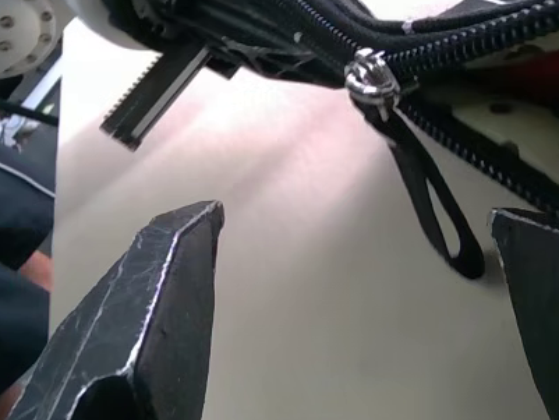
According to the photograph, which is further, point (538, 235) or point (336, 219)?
point (336, 219)

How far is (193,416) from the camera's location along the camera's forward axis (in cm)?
7.7

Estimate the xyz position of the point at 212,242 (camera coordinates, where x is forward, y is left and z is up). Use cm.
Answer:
(9.5, 1.1, -0.5)

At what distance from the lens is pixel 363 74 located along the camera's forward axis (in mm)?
99

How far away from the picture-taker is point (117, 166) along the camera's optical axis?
0.275 metres

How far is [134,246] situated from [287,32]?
0.068 meters

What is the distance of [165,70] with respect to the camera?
0.543 ft

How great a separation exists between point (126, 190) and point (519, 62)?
0.674 feet

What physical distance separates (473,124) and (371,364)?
0.076 metres

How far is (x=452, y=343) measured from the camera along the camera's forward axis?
133 mm

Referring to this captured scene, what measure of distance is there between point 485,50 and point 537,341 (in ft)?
0.156

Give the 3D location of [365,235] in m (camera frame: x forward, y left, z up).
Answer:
(0.166, -0.026, -0.007)

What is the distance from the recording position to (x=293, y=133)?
0.707 ft

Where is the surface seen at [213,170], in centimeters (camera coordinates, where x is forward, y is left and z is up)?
(23.2, 2.7, 1.7)

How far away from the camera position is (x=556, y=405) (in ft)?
0.266

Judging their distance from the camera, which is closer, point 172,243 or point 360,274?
point 172,243

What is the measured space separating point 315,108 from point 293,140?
0.053 ft

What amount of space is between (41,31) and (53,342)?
0.192m

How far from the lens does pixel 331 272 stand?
0.167 m

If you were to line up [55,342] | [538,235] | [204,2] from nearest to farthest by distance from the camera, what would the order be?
[55,342] < [538,235] < [204,2]

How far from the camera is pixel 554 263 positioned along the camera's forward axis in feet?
0.271

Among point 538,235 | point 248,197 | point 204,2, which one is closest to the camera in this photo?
point 538,235

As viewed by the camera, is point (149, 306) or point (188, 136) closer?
point (149, 306)
